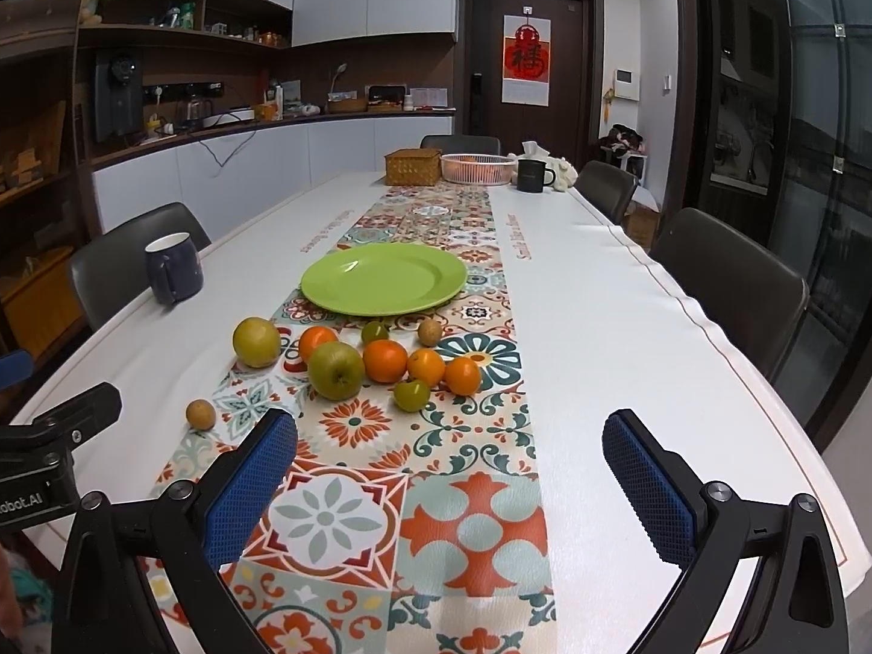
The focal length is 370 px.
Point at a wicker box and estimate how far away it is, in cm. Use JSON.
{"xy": [406, 167], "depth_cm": 108.3}
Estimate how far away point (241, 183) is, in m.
1.40
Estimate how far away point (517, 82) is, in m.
2.23
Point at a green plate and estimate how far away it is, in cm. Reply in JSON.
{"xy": [379, 278], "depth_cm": 49.9}
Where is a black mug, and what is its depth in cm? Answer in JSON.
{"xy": [530, 169], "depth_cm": 104.8}
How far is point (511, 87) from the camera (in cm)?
224.6
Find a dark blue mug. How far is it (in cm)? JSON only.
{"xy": [175, 273], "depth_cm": 42.1}
